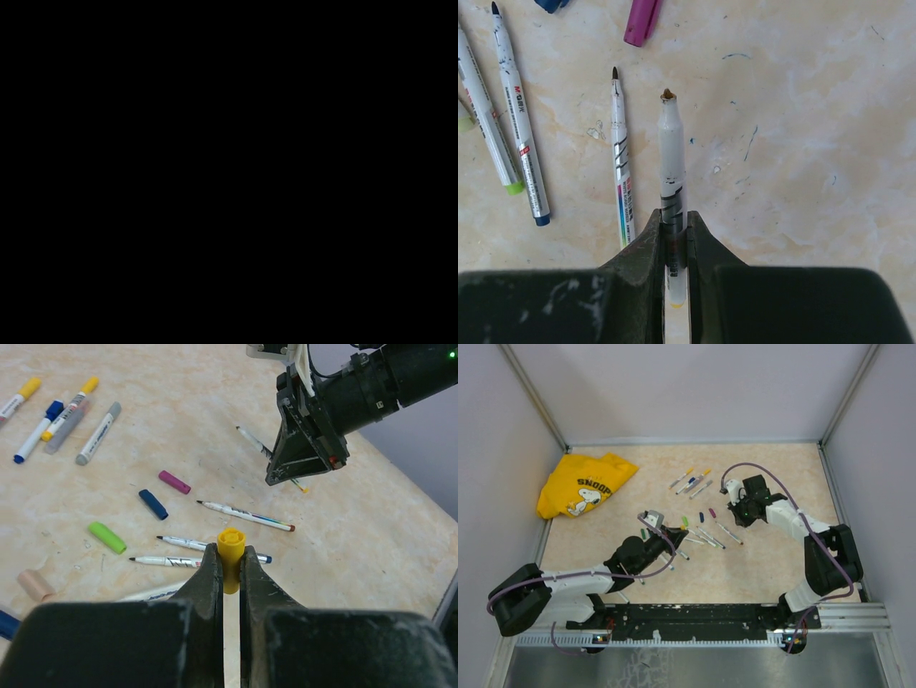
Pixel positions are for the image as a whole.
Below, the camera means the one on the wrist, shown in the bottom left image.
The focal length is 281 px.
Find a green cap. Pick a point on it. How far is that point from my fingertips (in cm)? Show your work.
Where the fingertips would meet: pixel (234, 552), depth ≈ 14.9 cm
Green cap: pixel (106, 537), depth ≈ 27.7 cm
Ahead = object depth − fingertip depth = 27.7 − 14.9 = 12.8 cm
Right of the fingertips ≈ -12.6 cm
Down from the fingertips ≈ 0.2 cm
Total distance = √(ahead² + right² + down²) = √(12.8² + (-12.6)² + 0.2²) = 18.0 cm
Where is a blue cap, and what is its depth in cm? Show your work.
Pixel: (154, 504)
Edge pixels: (142, 490), (166, 518)
Span in the image = √((166 − 142)² + (518 − 490)²) = 37 px
Actual span ≈ 4.3 cm
Depth = focal length × actual span / span in the image = 281 × 4.3 / 37 = 32.7 cm
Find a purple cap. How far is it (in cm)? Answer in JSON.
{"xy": [175, 481], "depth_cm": 34.9}
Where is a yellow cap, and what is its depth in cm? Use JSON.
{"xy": [231, 539], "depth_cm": 12.2}
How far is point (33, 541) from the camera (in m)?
0.259
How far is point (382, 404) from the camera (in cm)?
24.0
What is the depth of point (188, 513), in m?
0.339
